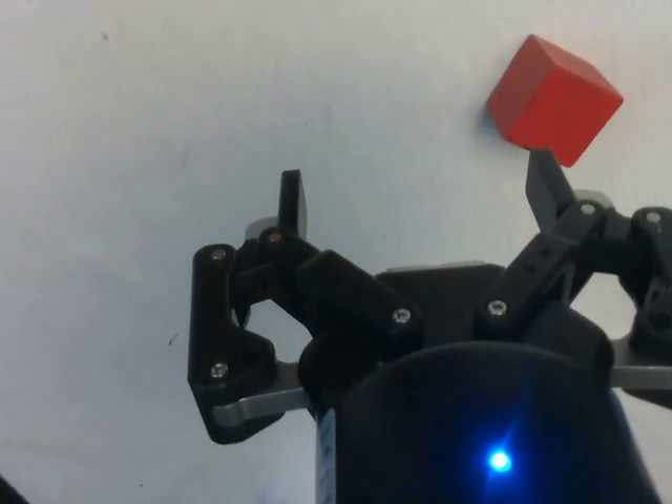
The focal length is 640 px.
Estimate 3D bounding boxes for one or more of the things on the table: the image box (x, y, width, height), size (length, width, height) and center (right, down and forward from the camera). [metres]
red cube: [487, 35, 137, 132]; [0.049, 0.048, 0.051]; [0.124, -0.091, 0.374] m

